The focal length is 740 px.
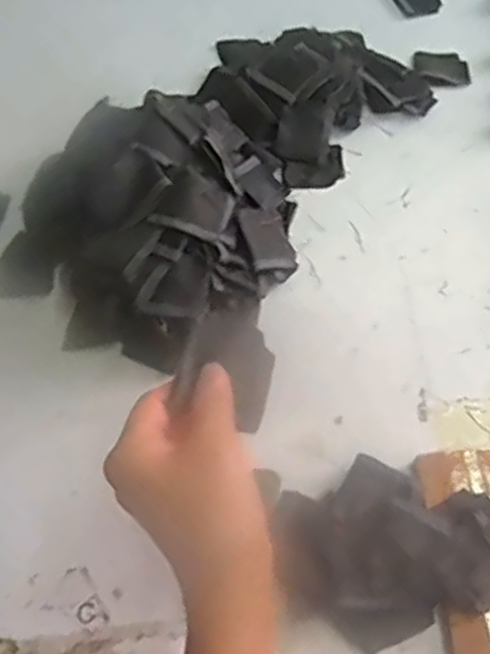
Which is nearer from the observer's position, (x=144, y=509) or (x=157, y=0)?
(x=144, y=509)

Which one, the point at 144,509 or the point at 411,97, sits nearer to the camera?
the point at 144,509

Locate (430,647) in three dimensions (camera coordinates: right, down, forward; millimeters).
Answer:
(115, 198, 457)

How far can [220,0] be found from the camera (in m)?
0.793

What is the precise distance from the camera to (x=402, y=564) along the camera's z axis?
458 millimetres

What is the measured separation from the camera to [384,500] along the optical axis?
1.558 ft

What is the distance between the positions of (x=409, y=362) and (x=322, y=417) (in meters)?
0.083

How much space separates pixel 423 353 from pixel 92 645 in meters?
0.307

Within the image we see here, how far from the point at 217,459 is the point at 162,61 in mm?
546

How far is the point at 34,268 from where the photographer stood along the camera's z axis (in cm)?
60.7

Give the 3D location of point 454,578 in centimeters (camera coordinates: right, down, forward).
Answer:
(12.9, 15.5, 45.2)

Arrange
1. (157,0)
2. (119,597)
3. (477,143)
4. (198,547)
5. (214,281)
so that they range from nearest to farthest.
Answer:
(198,547)
(119,597)
(214,281)
(477,143)
(157,0)

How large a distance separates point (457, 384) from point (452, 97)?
316 millimetres

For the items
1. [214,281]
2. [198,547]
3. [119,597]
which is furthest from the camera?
[214,281]

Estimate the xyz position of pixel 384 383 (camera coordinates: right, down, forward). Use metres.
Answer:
(0.105, 0.042, 0.550)

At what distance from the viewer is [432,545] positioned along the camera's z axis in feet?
1.506

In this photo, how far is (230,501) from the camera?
0.335m

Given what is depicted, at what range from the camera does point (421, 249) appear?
615mm

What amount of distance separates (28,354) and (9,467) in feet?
0.302

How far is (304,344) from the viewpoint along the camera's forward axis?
1.847 feet

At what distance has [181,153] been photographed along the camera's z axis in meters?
0.566

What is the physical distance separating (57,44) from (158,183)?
371 mm

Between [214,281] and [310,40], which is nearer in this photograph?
[214,281]
